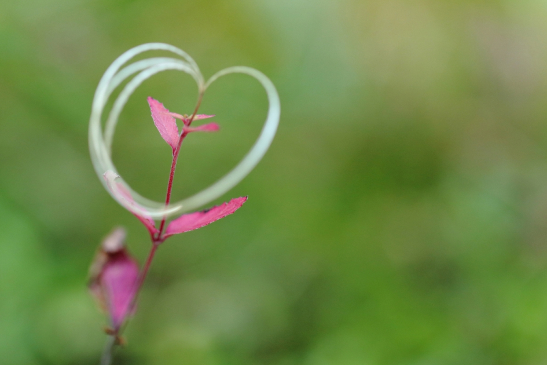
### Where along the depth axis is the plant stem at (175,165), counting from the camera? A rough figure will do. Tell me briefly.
In this image, the depth of the plant stem at (175,165) is roughly 7 centimeters.

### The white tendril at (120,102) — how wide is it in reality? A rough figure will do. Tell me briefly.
The estimated width of the white tendril at (120,102) is 2 centimeters.

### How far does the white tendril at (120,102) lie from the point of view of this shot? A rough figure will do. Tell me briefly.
The white tendril at (120,102) sits 8 centimeters from the camera.

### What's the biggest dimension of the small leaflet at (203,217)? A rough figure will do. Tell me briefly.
Along its longest axis, the small leaflet at (203,217) measures 1 centimeter.

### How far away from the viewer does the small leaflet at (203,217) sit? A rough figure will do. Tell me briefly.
In camera coordinates, the small leaflet at (203,217) has a depth of 8 centimeters.

